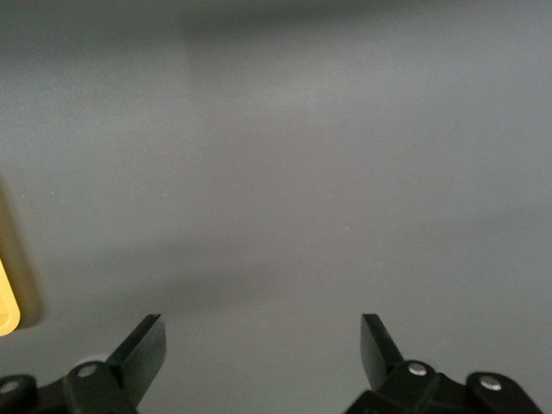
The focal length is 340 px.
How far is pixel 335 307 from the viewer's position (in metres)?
0.575

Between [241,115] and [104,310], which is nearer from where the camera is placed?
[241,115]

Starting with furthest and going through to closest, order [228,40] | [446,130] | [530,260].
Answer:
[530,260]
[446,130]
[228,40]

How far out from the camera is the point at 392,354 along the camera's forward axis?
11.6 centimetres

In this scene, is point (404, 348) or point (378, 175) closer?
point (378, 175)

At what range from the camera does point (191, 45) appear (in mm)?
473

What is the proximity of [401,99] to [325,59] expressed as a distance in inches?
5.25

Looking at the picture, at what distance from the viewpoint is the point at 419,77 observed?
1.672ft

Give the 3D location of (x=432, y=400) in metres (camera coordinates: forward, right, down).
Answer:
(0.095, 0.044, 0.055)

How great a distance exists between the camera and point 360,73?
1.642 ft

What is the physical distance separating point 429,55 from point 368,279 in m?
0.369

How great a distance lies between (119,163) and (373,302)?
472 mm

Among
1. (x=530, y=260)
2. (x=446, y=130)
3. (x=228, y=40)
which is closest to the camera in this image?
(x=228, y=40)

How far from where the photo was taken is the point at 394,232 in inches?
21.90

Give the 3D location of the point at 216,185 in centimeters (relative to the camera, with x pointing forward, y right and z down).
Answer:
(51.5, -9.6, -3.5)

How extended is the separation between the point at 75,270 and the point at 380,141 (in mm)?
522

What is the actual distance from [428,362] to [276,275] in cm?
33.6

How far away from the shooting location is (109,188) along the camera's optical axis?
502 mm

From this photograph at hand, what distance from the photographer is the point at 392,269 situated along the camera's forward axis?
56.9 centimetres

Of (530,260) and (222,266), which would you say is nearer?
(222,266)

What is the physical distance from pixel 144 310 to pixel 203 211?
194mm

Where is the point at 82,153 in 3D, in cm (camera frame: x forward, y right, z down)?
(48.9, -28.9, -8.0)

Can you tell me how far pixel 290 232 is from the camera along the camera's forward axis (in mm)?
540
